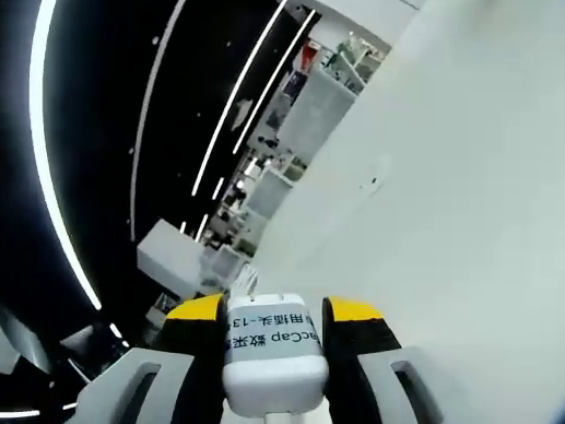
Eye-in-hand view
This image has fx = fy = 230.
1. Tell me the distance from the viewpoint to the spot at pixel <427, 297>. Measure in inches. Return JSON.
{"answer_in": 5.0}
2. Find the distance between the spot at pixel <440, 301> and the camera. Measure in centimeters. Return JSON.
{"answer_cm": 11.5}
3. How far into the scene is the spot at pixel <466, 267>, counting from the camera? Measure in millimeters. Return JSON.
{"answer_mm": 109}
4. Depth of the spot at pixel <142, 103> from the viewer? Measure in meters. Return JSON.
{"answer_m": 2.142}
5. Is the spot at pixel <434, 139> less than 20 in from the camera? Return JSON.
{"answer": true}
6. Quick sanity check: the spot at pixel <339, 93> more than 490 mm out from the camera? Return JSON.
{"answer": true}
